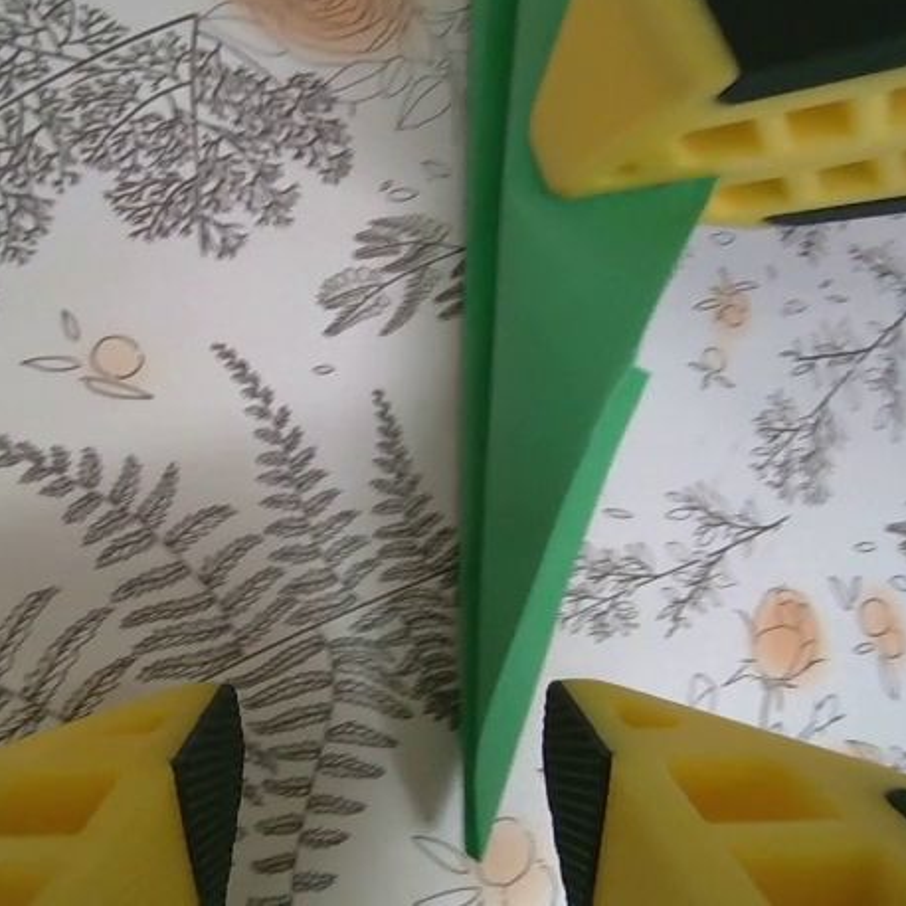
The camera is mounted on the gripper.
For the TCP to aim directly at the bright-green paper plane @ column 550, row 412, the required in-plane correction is 24mm right and 23mm up.
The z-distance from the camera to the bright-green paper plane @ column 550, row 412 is 118mm.
